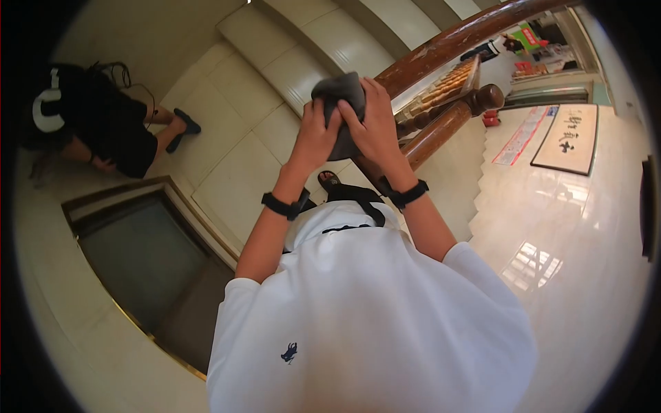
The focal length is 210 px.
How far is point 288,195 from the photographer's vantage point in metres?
0.357

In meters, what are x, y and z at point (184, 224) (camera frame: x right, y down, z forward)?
(-1.000, 0.106, 1.152)

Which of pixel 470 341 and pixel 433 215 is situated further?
pixel 433 215

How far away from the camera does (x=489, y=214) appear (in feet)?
5.059

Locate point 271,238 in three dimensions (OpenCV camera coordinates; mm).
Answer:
(-111, 53, 360)

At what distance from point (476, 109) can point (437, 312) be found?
69.1 centimetres

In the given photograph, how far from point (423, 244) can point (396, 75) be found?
38.6 centimetres

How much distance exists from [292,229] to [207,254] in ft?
3.412

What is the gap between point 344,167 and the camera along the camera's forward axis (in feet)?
4.482

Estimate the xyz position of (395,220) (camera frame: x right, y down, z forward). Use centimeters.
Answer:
(14.9, 2.8, 50.0)

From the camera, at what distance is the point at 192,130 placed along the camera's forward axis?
1123 mm

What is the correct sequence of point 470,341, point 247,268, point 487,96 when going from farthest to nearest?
point 487,96
point 247,268
point 470,341

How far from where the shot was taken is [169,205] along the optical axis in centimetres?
115.7

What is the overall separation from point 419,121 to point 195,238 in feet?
5.019

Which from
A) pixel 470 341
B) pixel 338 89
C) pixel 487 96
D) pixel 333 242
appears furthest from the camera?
pixel 487 96

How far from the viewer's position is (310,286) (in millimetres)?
306

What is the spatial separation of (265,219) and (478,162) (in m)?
2.387

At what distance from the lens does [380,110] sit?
0.317 m

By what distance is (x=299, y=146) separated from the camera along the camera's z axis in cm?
35.4

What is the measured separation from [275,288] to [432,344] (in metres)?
0.250

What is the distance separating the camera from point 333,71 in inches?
36.69

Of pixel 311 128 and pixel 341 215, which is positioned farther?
pixel 341 215
